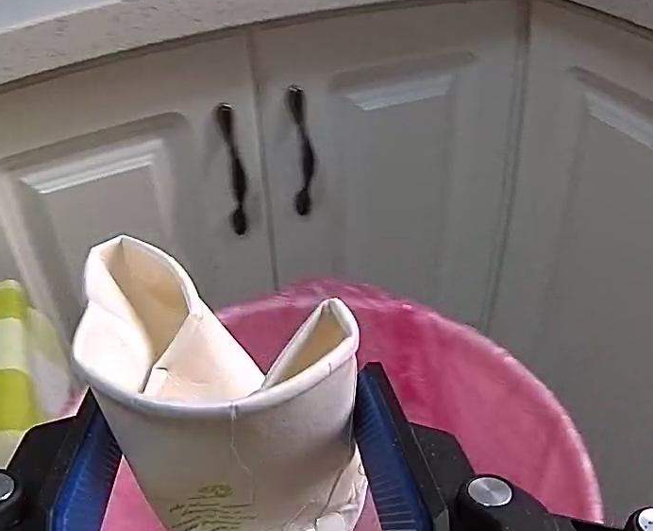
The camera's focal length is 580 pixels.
* **depth gap the spot at pixel (289, 142) vs the spot at pixel (418, 504) (mm):** 431
* **direct distance the spot at pixel (289, 142)–the spot at pixel (147, 435) (mm):** 443
* **more distant of the spot at pixel (286, 42) / the spot at pixel (105, 397):** spot at pixel (286, 42)
* **the spot at pixel (374, 177) or the spot at pixel (147, 435) in front:** spot at pixel (147, 435)
* **viewer distance to the spot at pixel (254, 17) (mm):** 405
